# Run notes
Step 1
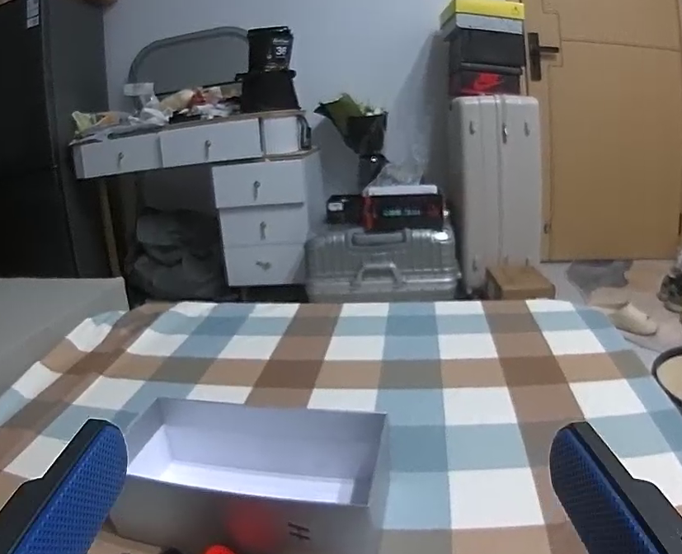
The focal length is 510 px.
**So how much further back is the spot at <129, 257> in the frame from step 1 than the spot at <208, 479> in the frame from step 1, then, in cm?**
Around 171.4 centimeters.

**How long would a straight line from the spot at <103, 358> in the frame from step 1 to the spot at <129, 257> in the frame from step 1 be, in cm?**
Around 163.1 centimeters.

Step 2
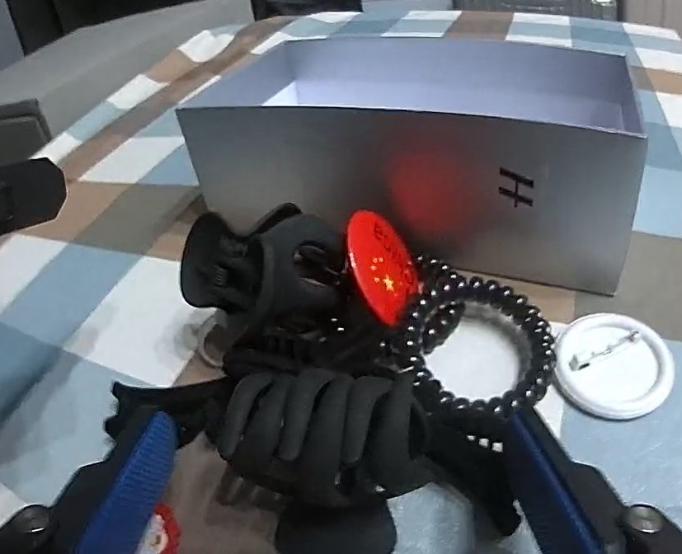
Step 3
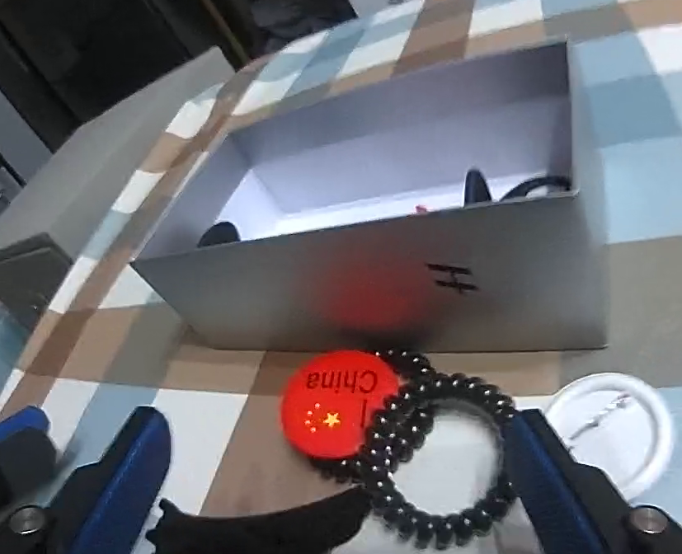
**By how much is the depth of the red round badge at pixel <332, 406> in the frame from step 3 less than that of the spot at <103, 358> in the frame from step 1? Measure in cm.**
41.6 centimeters.

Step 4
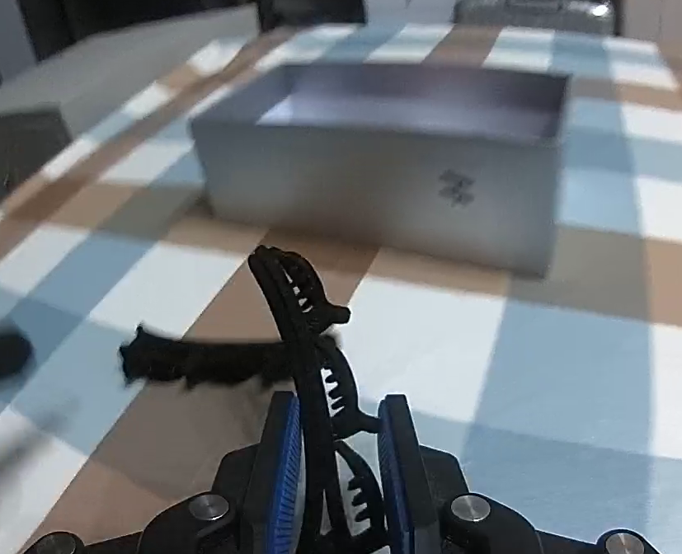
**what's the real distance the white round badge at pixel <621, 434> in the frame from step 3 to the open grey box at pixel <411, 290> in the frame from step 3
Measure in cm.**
Around 7.9 centimeters.

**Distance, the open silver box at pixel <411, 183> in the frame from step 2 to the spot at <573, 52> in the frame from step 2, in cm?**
Around 11.1 centimeters.

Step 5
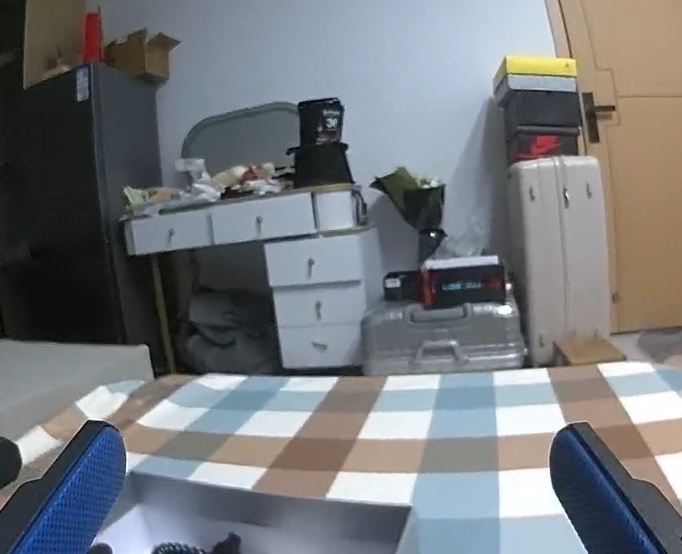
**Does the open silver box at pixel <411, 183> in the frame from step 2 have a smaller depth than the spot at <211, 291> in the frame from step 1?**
Yes.

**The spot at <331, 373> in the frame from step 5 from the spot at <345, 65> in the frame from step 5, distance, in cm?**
Around 130.3 centimeters.

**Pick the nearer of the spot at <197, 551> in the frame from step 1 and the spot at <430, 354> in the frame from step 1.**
The spot at <197, 551> in the frame from step 1.

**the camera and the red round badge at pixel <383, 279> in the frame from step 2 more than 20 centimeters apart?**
No.

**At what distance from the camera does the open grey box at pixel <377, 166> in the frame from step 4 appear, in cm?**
Around 21.4 centimeters.

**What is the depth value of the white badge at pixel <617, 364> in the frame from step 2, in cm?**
Around 14.4 centimeters.

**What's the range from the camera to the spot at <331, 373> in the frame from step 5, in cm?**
Around 183.6 centimeters.

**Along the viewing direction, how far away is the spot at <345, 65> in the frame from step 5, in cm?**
Around 209.0 centimeters.

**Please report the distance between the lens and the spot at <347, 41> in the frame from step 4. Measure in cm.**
Around 58.2 centimeters.

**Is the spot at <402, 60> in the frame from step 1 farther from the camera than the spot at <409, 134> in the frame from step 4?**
Yes.

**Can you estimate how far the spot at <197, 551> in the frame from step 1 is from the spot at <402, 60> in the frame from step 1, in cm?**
Around 209.2 centimeters.

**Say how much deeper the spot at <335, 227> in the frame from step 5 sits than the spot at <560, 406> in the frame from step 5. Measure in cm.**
Around 130.7 centimeters.

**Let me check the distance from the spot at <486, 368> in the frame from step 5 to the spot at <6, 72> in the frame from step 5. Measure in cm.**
Around 256.6 centimeters.

